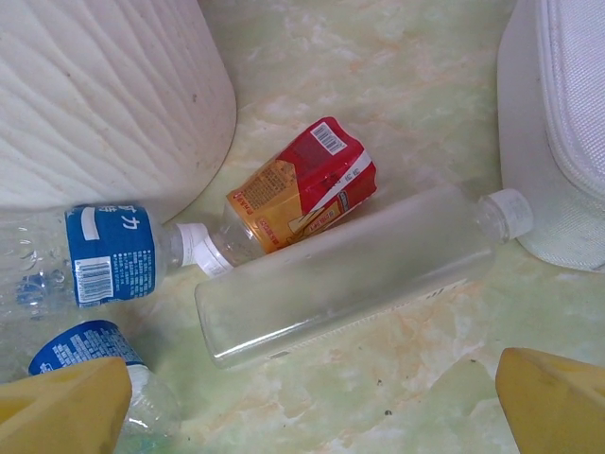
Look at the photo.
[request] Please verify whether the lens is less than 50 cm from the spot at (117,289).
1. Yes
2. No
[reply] 1.
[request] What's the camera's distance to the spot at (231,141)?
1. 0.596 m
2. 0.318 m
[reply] 2.
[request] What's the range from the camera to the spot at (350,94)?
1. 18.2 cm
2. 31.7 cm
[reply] 2.
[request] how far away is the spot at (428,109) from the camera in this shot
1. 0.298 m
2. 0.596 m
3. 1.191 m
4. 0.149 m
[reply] 1.
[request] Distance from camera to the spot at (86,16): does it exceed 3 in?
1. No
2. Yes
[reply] 2.
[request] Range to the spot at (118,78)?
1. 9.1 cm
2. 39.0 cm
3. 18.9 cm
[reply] 3.
